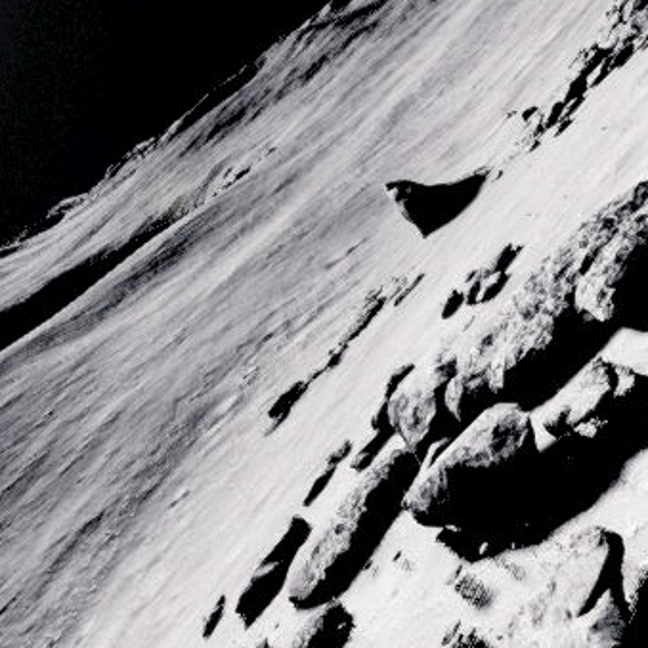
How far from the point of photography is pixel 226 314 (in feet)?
102

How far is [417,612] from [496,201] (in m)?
11.6

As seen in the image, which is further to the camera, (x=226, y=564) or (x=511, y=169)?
(x=511, y=169)

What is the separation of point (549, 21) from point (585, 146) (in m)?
30.3

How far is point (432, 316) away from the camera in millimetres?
11427

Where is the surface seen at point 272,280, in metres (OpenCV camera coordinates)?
(-2.71, -2.38, 30.98)

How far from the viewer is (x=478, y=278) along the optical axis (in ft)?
30.6

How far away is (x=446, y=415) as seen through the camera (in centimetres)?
585

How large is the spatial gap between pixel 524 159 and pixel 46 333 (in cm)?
6082

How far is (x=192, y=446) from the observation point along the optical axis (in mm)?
21968

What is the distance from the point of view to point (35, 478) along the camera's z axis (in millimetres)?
30970

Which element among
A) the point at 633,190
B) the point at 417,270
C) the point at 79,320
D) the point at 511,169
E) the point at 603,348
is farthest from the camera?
the point at 79,320

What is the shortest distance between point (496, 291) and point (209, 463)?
13.1m

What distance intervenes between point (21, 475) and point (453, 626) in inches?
1345

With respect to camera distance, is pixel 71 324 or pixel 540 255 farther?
pixel 71 324

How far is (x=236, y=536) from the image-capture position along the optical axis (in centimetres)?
1251

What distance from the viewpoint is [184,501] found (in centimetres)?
1840

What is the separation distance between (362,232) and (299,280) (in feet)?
12.1

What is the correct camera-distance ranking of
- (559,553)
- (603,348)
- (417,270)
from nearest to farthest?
(559,553) < (603,348) < (417,270)

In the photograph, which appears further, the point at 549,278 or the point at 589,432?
the point at 549,278

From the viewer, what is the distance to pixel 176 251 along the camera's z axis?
66.8 metres

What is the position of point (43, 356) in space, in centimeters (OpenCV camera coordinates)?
(-2661, 284, 5676)

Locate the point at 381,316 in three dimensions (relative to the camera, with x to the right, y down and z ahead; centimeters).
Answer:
(148, -29, 1652)
